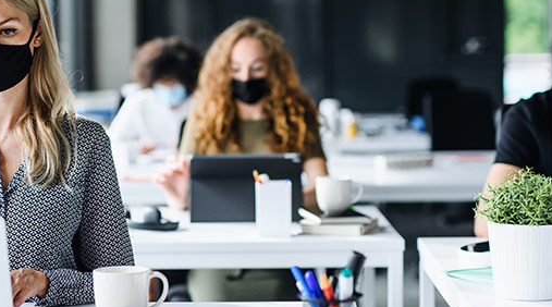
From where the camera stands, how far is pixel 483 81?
8.75m

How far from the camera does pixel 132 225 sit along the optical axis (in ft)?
8.48

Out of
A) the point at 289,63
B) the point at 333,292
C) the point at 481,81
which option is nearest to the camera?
the point at 333,292

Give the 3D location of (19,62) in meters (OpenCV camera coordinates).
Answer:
(-0.52, -0.18, 1.81)

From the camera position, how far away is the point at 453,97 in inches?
203

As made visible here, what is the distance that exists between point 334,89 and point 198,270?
6117mm

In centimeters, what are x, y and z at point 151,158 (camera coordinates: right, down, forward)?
(-58, 2, 423)

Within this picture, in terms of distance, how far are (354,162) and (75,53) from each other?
4268 millimetres

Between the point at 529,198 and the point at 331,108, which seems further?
the point at 331,108

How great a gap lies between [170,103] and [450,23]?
4563 mm

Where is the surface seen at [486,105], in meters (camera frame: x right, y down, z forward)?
(1.18, -0.27, 5.21)

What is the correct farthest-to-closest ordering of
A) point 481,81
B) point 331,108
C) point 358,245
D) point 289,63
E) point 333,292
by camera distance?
point 481,81
point 331,108
point 289,63
point 358,245
point 333,292

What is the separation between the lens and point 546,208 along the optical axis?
1.67 metres

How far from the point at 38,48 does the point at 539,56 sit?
7.65 meters

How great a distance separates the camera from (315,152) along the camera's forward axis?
10.5ft

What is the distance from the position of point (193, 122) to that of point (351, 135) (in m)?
2.47

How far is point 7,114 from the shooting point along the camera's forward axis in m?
1.89

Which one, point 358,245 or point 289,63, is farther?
point 289,63

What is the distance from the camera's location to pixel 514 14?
8806 mm

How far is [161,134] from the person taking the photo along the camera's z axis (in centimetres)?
484

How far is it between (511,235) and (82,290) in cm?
80

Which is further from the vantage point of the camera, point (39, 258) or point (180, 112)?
point (180, 112)

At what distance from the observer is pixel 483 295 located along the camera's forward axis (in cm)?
175
